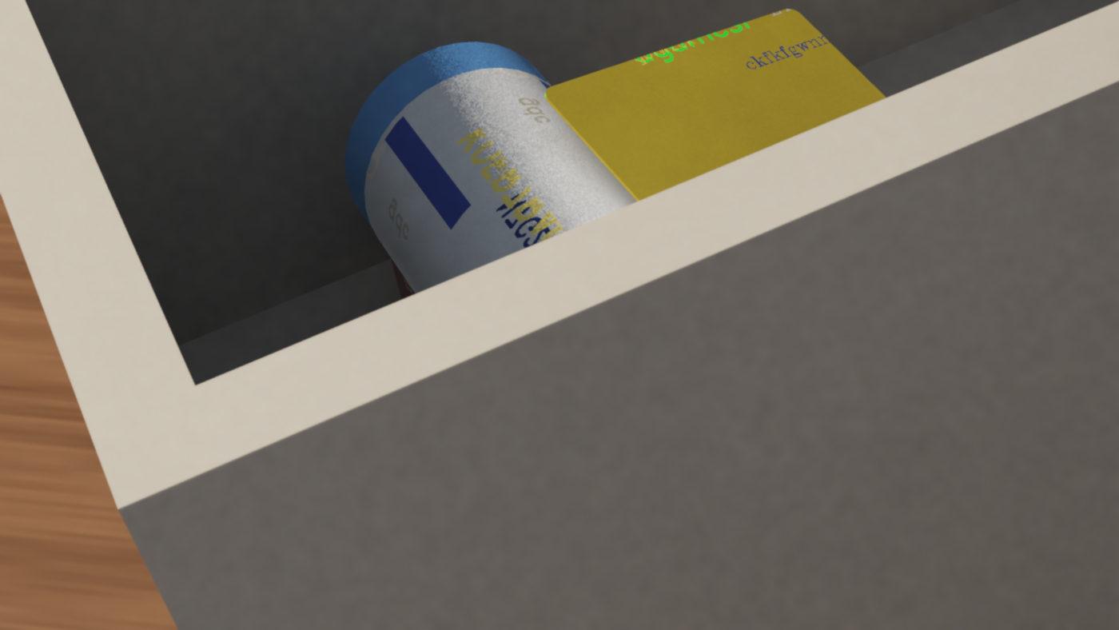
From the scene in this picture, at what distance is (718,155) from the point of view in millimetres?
416

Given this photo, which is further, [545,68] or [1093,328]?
[545,68]

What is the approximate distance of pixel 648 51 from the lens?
536 millimetres

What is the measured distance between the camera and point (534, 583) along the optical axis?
0.254 meters

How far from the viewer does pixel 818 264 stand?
0.235 meters

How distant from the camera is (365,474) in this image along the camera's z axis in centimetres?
22.3

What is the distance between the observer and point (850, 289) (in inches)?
9.52

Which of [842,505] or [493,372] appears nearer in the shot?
[493,372]

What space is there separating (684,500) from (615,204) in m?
0.153

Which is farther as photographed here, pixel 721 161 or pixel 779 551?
pixel 721 161

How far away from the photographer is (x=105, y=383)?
0.222m

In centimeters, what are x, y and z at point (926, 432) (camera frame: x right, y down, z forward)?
(5.7, 1.8, 27.4)

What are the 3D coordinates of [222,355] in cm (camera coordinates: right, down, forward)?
(-10.1, 1.2, 52.5)

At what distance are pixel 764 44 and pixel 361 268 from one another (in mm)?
157

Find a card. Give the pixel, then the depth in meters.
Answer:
(710, 101), 0.428 meters

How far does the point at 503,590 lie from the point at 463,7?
0.901ft

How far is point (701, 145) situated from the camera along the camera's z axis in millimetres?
417

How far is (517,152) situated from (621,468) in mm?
183
